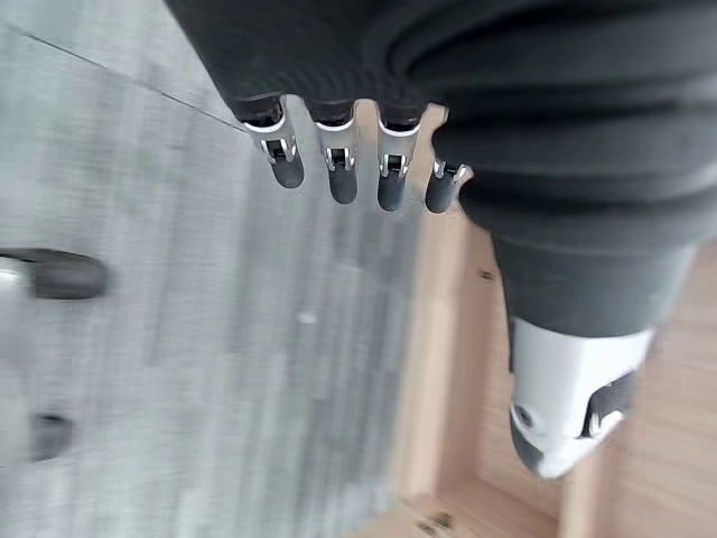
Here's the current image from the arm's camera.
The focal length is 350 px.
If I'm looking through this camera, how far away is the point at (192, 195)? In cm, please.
About 59.6 centimetres from the camera.
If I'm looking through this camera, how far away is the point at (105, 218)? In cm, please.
About 51.9 centimetres from the camera.
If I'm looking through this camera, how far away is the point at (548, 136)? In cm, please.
About 4.9 centimetres from the camera.
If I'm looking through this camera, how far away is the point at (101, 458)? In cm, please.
About 53.1 centimetres from the camera.
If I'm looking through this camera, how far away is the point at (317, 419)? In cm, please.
About 81.0 centimetres from the camera.
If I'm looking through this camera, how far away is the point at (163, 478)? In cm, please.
About 59.1 centimetres from the camera.
